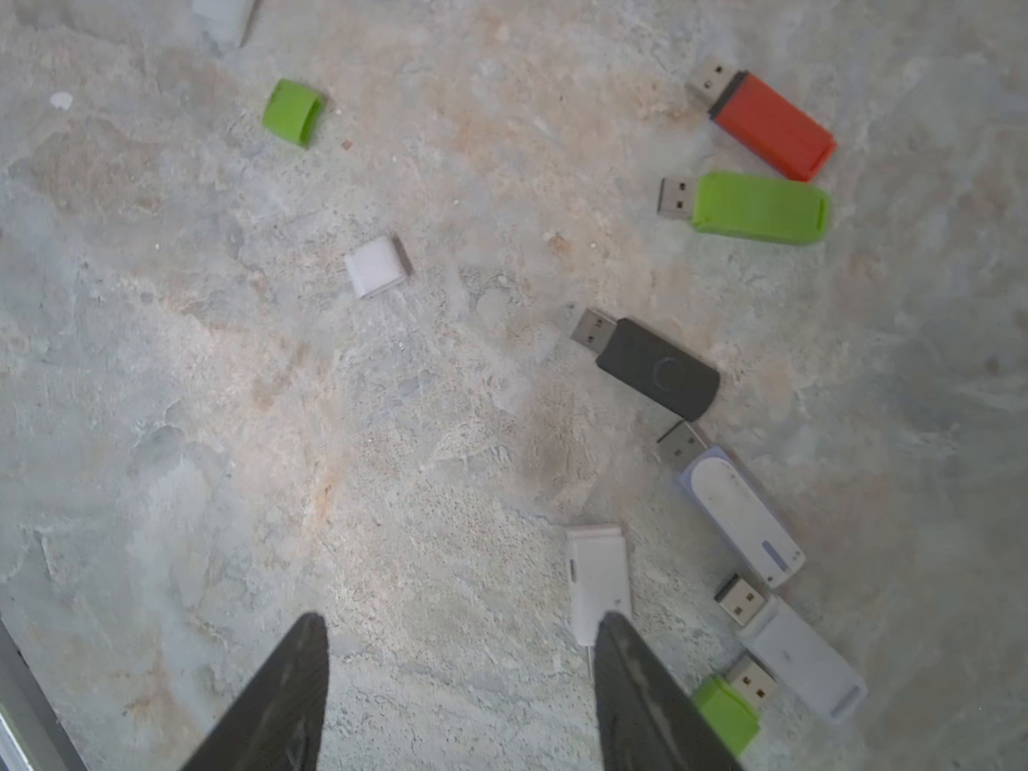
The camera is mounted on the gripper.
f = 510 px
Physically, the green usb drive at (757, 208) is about 5.7 centimetres in length.
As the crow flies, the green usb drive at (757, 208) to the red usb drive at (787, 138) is 2.5 centimetres.
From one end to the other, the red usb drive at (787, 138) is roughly 5.4 centimetres.
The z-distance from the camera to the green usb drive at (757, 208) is 17.8 centimetres.
